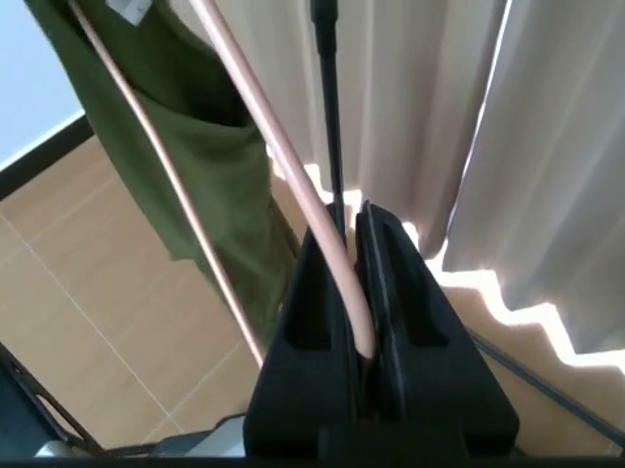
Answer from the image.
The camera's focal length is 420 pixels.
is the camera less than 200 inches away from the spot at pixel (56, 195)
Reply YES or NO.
YES
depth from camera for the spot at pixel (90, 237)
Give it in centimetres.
145.9 centimetres
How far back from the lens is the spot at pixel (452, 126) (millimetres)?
758 millimetres
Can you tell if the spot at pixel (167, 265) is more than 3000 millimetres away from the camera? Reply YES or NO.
NO
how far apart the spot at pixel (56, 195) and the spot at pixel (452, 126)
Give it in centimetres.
144.2 centimetres
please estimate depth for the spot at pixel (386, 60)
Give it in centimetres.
74.3 centimetres
